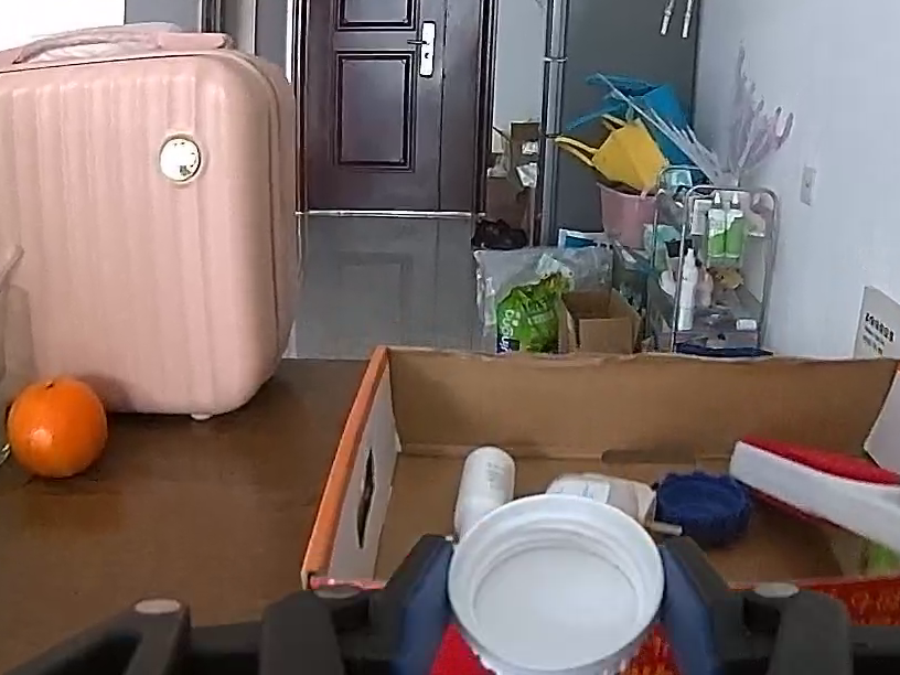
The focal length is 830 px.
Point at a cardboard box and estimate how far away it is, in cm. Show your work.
Position in the image: (599, 322)
Endpoints: (559, 322), (640, 322)
Size in the image = 640 - 559 = 81 px
Real size ≈ 23.4 cm
Distance from the camera = focal length · real size / size in the image = 830 · 23.4 / 81 = 239.8 cm
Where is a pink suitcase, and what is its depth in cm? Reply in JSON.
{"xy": [134, 158], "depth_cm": 43.1}
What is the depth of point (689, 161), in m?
2.522
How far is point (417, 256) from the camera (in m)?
3.946
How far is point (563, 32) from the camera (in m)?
2.885
